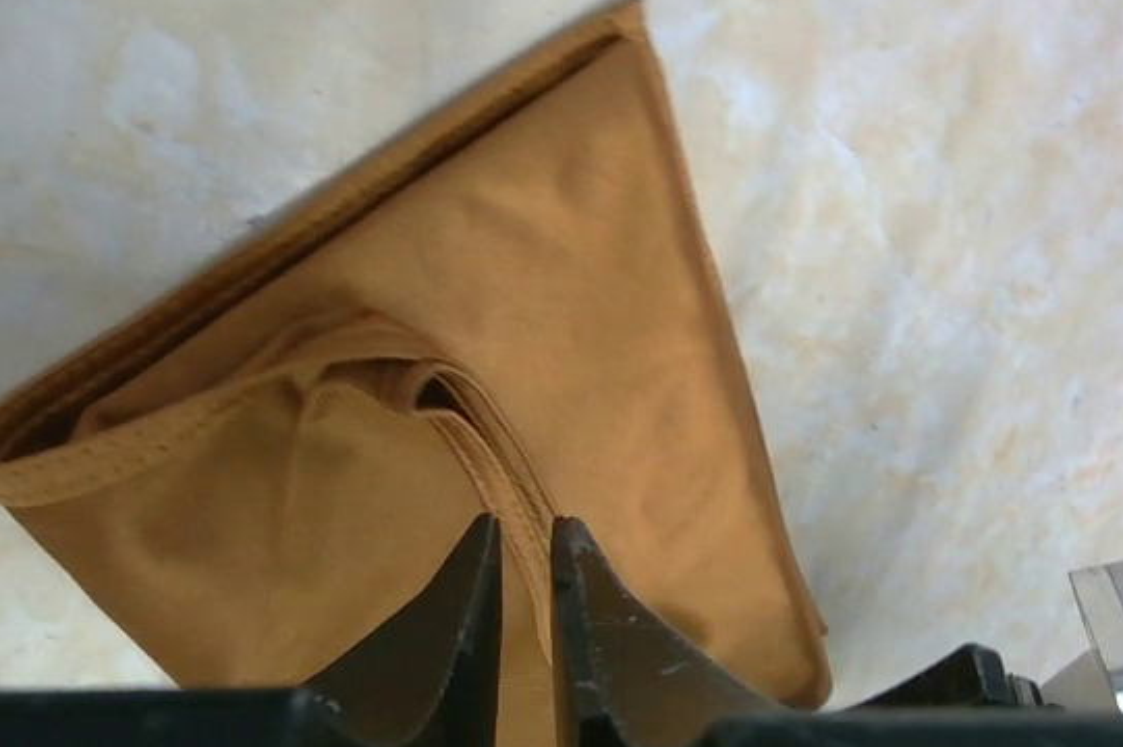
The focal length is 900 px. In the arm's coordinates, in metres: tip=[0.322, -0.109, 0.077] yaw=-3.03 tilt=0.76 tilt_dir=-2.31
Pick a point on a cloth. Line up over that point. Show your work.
Cloth: at (449, 355)
Going straight down, the gripper lands at: (365, 423)
Error right in the image ≈ 0.020 m
Error up in the image ≈ 0.012 m
Image right, in the arm's axes = (cos(yaw), sin(yaw)) = (cos(-3.03), sin(-3.03)) = (-0.994, -0.111)
Image up, in the arm's axes = (-sin(yaw), cos(yaw)) = (0.111, -0.994)
Move = error right × image right + error up × image up = 0.020 × (-0.994, -0.111) + 0.012 × (0.111, -0.994) = (-0.019, -0.014) m
Target = tip + move = (0.322, -0.109) + (-0.019, -0.014) = (0.303, -0.123) m
Distance to move = √((-0.019)² + (-0.014)²) = 0.024 m
Lined up to begin with (within 0.02 m)? 0.024 ≥ 0.02, so no
